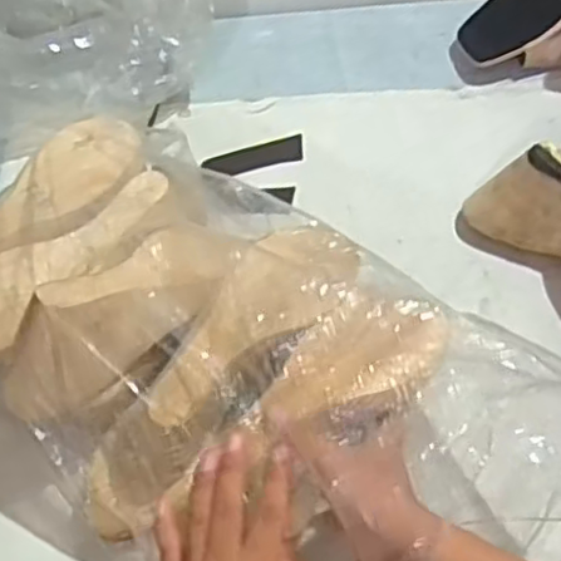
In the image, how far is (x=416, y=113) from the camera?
81.8 centimetres

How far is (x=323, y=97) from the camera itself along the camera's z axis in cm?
82.6

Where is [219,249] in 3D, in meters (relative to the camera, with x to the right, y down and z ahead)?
(-0.044, -0.022, 0.587)

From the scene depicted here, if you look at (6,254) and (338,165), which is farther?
(338,165)

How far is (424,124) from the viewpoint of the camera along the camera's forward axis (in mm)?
809

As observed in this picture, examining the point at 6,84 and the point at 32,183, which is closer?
the point at 32,183

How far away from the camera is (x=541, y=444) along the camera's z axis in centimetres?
52.0

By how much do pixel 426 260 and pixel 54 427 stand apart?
0.36 metres

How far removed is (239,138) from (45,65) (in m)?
0.20

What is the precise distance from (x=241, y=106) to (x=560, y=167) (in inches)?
12.81

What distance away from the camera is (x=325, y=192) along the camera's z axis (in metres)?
0.77

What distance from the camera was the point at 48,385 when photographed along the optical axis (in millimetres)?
538

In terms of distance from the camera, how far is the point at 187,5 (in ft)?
2.54

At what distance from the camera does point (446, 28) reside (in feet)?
2.86

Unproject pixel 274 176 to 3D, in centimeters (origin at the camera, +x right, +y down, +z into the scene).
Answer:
(-0.6, -9.8, 78.3)

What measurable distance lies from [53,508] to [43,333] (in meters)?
0.16

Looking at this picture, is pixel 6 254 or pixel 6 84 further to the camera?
pixel 6 84

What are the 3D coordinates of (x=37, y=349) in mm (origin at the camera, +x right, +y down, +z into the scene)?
(-160, 46, 532)

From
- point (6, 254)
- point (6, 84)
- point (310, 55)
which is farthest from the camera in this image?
point (310, 55)

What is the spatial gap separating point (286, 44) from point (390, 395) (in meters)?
0.56

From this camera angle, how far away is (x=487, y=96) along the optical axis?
82.7cm

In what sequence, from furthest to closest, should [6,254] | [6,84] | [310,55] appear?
[310,55] → [6,84] → [6,254]

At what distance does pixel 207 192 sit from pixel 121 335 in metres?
0.18
